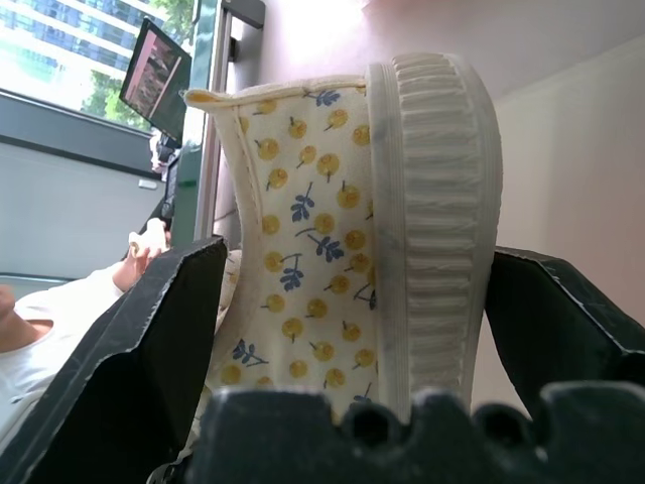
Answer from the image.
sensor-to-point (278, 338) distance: 4.2 inches
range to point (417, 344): 3.7 inches
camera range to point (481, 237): 3.3 inches
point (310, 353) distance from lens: 4.1 inches
